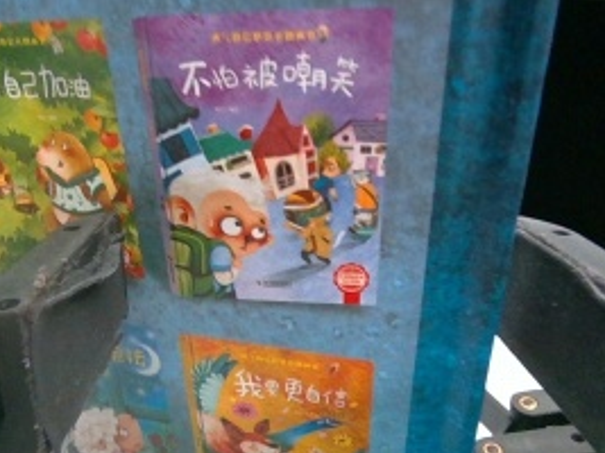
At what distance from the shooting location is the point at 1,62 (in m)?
0.09

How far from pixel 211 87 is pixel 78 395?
6.3cm

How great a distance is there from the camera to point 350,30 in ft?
0.30

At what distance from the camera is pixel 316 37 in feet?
0.31

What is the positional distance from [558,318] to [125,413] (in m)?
0.10

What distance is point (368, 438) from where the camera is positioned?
129mm

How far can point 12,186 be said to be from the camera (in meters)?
0.10

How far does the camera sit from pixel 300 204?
0.11 metres

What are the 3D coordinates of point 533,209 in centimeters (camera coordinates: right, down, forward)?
(61.6, -4.7, 137.0)

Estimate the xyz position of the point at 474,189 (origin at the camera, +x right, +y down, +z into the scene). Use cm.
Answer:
(2.9, -0.6, 8.6)

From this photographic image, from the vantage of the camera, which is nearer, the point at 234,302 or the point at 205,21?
the point at 205,21

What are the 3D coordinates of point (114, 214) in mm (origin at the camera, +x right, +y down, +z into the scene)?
(-37, -2, 94)

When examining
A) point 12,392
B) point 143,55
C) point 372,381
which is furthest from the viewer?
point 372,381

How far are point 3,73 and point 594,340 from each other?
0.361 ft

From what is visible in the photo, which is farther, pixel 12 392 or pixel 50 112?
pixel 50 112

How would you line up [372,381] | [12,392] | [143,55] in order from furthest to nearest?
[372,381]
[143,55]
[12,392]

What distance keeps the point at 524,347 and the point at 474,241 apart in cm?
2.2

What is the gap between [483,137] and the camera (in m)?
0.08

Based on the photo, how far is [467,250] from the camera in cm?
8.9

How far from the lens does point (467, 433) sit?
0.12 meters

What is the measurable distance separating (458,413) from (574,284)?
0.06 m
